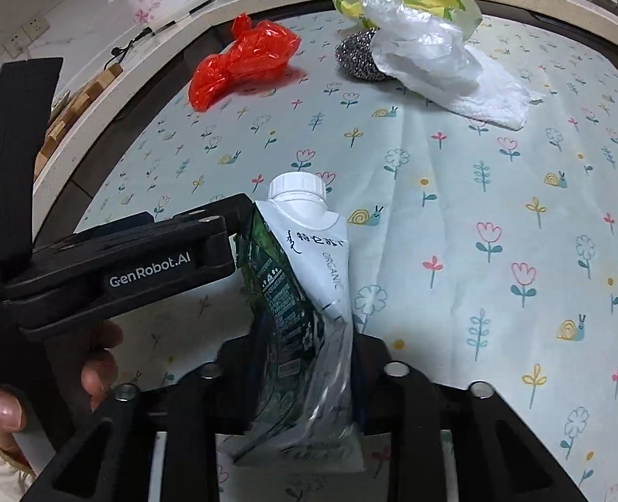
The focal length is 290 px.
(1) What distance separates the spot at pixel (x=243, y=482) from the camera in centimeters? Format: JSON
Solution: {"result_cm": 11.3}
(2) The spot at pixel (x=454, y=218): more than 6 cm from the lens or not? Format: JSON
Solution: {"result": true}
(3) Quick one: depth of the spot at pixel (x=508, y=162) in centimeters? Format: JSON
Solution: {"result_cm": 15.0}
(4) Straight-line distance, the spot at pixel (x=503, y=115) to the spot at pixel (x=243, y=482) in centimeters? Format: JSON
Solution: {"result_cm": 28.8}
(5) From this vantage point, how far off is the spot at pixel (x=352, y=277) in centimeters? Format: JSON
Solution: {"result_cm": 15.1}
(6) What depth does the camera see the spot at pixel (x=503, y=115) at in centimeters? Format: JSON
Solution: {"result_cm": 16.0}
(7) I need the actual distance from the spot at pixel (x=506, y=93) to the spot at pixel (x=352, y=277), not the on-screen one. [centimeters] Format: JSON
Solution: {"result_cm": 19.3}
